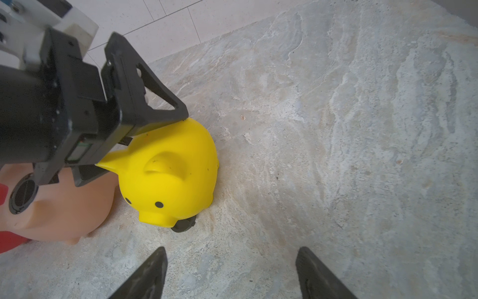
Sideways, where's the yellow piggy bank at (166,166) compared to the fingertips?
left: 5.9 centimeters

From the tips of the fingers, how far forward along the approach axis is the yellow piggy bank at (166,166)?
6.8 centimeters

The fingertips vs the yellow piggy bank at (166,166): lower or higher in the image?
lower

